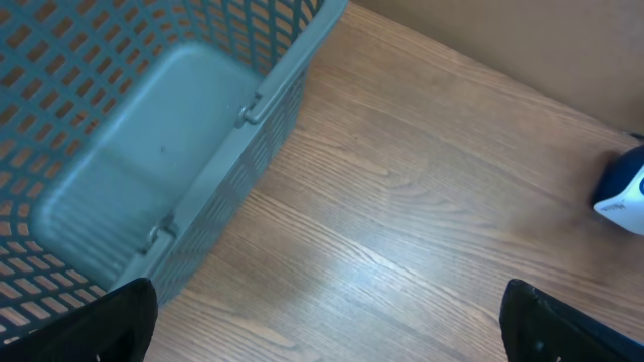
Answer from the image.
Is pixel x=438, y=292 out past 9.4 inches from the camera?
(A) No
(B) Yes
(B)

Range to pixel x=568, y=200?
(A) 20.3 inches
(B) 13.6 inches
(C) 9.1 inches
(A)

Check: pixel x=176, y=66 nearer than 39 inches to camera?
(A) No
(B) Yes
(B)

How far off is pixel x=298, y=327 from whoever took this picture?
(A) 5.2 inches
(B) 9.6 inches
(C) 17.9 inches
(C)

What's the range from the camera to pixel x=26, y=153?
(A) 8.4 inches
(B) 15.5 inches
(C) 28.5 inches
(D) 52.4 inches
(B)

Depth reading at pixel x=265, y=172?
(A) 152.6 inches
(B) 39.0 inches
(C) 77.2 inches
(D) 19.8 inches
(D)

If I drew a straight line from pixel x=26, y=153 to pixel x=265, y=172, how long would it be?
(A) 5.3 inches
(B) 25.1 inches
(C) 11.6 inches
(C)

